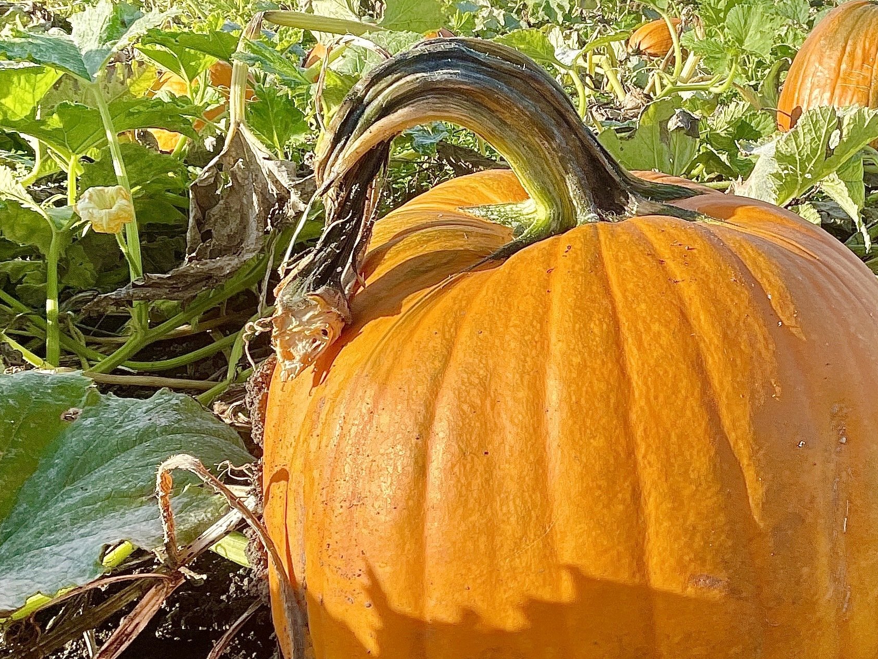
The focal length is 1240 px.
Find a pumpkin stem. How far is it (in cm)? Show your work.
Position in the image: (484, 113)
Endpoints: (279, 292), (572, 104)
Size in pixels = √((572 − 279)² + (292 − 104)²) = 348 px
Real size ≈ 15.9 cm
Depth = focal length × real size / size in pixels = 1240 × 15.9 / 348 = 56.7 cm
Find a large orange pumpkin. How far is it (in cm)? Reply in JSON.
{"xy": [591, 523], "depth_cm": 51.9}
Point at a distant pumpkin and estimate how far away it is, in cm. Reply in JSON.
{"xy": [871, 70], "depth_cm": 151.5}
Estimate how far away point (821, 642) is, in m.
0.546
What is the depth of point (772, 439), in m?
0.531
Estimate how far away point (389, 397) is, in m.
0.537
